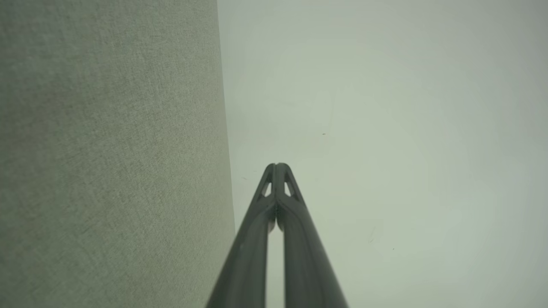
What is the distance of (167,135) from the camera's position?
6.91 inches

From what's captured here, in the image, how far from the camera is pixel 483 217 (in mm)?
674

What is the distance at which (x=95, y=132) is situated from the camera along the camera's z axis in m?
0.113

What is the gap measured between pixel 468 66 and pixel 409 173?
1.037 ft

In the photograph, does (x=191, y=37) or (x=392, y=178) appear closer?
(x=191, y=37)

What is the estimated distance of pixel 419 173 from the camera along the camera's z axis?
625 millimetres

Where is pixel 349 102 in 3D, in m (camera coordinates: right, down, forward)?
(0.201, -0.120, 0.551)

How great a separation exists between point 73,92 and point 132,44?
48 millimetres

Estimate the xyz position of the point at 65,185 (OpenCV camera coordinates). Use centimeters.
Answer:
(-10.5, 1.8, 10.1)

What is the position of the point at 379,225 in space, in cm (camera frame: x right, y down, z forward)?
(37.6, 27.3, 73.5)

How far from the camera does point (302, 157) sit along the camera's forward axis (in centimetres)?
64.1

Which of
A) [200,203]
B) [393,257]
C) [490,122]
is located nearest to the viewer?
[200,203]

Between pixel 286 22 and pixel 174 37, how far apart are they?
14.97 inches

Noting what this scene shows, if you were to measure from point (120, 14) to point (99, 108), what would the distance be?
0.185ft

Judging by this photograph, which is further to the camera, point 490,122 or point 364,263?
point 364,263

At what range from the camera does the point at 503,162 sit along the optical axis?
0.559 metres

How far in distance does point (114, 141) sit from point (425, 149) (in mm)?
704

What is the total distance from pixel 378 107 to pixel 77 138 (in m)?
0.593

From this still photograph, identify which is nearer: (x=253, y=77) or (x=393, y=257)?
(x=253, y=77)

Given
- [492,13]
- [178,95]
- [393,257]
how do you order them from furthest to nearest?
[393,257]
[492,13]
[178,95]

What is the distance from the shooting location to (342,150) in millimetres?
618

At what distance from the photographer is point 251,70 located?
0.530 m

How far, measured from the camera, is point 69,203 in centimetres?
10.4
